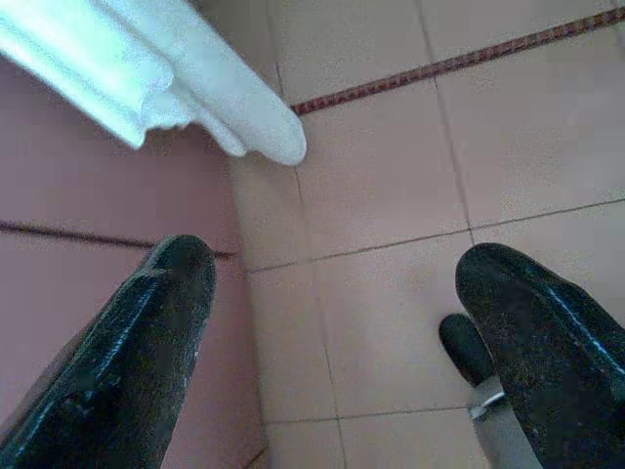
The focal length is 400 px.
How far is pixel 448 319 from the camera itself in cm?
69.4

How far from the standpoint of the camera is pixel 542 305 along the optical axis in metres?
0.070

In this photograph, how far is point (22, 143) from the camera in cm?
35.8

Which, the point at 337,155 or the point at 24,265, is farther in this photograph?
the point at 337,155

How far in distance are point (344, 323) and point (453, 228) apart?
0.889 feet

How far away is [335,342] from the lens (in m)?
0.758

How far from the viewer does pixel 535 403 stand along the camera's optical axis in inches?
2.92

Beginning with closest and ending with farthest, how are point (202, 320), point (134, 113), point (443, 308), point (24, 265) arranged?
1. point (202, 320)
2. point (24, 265)
3. point (134, 113)
4. point (443, 308)

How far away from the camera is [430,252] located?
71.8cm

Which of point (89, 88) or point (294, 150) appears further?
point (294, 150)

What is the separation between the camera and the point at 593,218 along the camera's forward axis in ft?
2.126

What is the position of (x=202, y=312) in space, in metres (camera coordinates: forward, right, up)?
(0.096, -0.027, -0.019)

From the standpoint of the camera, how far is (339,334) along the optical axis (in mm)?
757

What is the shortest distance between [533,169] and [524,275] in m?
0.704

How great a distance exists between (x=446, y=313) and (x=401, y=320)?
81mm

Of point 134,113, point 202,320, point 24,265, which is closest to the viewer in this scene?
point 202,320

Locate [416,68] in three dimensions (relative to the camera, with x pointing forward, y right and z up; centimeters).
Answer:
(75.1, 20.0, 32.0)

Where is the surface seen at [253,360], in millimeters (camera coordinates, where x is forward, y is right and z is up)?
(762, -115, -242)

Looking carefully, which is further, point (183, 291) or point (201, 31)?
point (201, 31)

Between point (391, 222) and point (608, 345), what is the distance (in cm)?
69.0

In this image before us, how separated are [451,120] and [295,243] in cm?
37.9

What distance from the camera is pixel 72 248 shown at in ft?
1.282

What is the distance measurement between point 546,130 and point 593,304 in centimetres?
73.6
